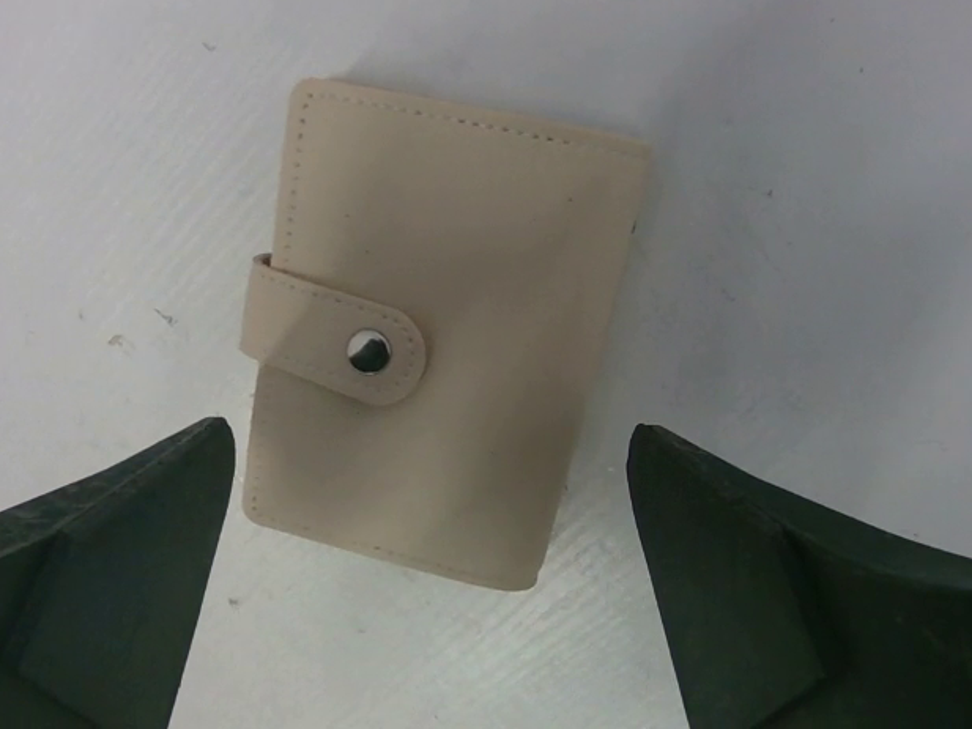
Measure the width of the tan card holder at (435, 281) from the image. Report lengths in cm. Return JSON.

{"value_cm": 7.6}

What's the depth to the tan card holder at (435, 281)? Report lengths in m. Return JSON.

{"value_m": 0.144}

